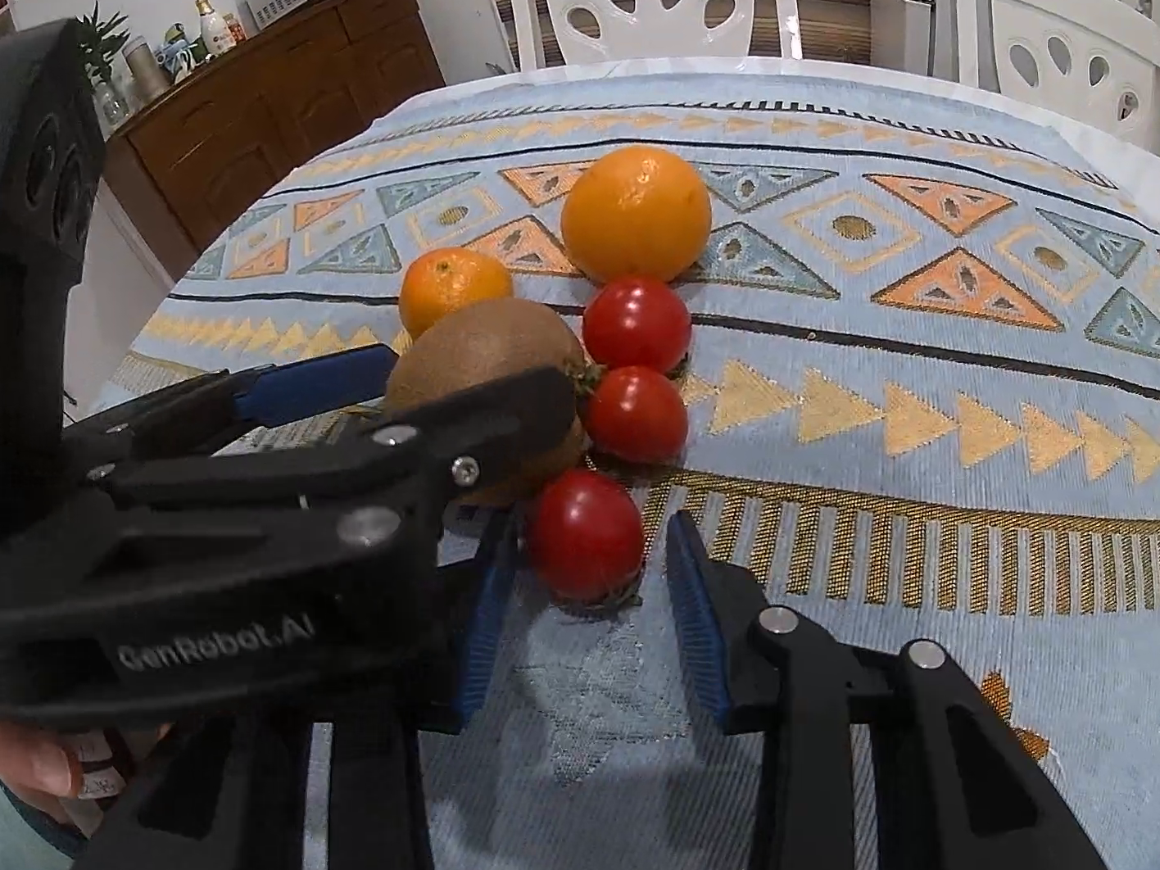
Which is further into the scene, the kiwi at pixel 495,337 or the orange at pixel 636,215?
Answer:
orange
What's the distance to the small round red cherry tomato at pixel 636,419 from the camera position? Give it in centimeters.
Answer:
12.8
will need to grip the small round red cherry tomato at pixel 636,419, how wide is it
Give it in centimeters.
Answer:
2.7
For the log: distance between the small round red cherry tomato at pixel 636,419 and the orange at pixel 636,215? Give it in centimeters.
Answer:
7.4
